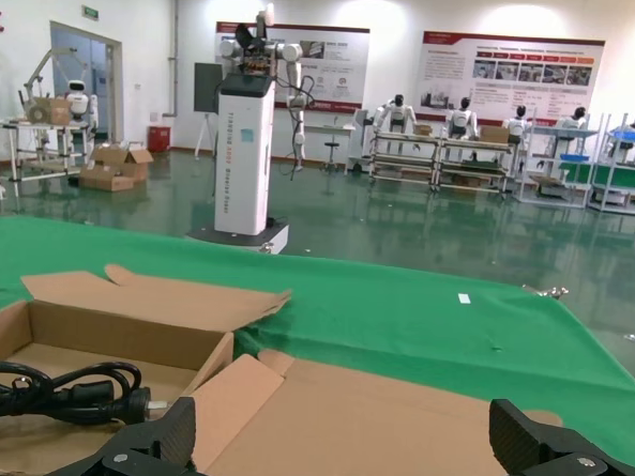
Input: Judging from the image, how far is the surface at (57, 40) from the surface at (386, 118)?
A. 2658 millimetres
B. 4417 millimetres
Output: B
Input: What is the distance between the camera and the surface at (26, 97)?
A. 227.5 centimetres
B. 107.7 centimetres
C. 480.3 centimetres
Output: C
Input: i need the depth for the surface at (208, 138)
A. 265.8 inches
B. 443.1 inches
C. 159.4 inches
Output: A
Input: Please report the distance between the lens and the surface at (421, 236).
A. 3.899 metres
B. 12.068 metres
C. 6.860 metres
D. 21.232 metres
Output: A
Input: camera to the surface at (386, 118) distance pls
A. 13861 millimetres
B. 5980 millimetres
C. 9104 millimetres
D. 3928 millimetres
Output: B
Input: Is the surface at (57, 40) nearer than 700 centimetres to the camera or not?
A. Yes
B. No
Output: A
